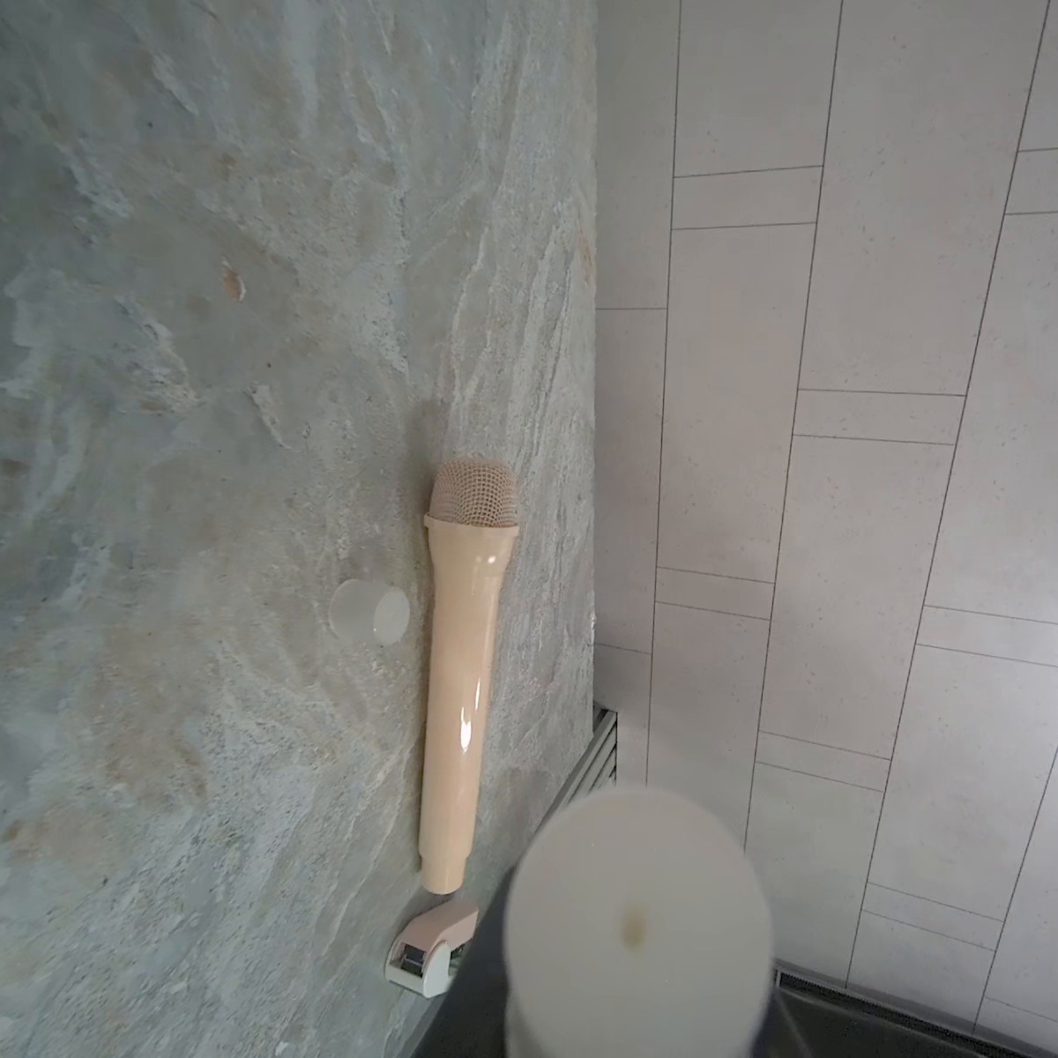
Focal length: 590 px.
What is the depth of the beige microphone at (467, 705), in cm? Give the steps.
Physical span ≈ 22.1 cm
Edge pixels: (465, 866), (472, 458)
Span in the image = sqrt((472 - 465)^2 + (866 - 458)^2) = 408 px
Distance = focal length * physical span / span in the image = 590 * 22.1 / 408 = 32.0 cm
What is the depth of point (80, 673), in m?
0.175
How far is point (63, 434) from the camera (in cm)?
16.4
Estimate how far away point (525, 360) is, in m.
0.398
